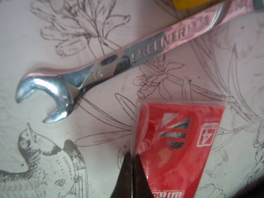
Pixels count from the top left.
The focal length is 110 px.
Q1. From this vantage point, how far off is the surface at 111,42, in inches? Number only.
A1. 2.5

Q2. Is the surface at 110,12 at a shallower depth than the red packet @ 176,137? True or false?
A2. True.

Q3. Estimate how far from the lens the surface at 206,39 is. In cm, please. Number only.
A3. 7.7

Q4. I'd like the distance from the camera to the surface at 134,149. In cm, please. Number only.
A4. 9.2

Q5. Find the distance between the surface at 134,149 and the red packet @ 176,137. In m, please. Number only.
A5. 0.037

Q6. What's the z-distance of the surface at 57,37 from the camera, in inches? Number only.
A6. 2.3

